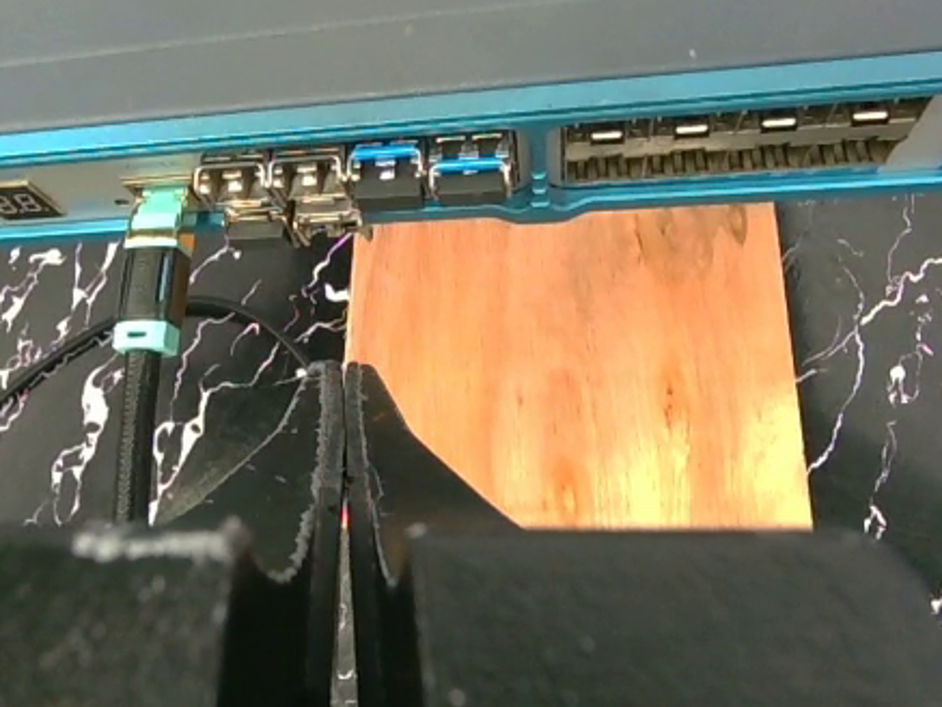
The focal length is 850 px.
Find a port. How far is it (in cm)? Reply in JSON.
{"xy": [826, 134], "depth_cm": 14.4}
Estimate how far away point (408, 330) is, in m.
0.45
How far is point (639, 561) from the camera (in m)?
0.03
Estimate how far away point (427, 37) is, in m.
0.14
